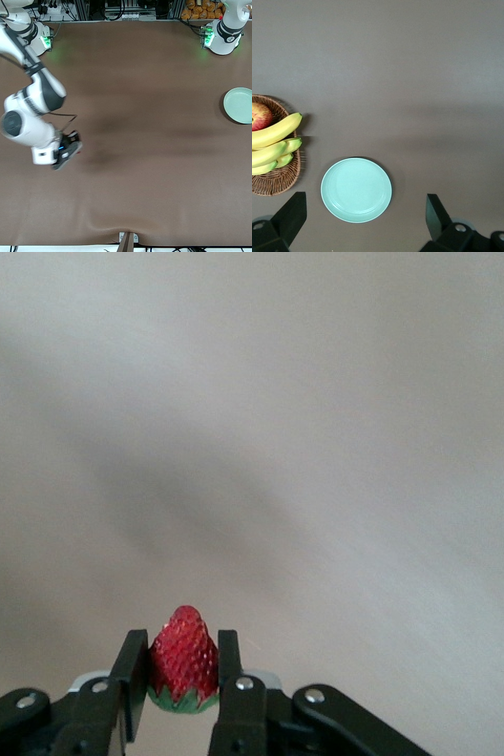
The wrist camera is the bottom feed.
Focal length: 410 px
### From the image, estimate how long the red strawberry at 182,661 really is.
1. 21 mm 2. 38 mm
2. 38 mm

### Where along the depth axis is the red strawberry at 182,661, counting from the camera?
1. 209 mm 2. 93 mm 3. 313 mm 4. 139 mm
4. 139 mm

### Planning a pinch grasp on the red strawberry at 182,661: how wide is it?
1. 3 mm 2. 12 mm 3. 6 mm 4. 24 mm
4. 24 mm

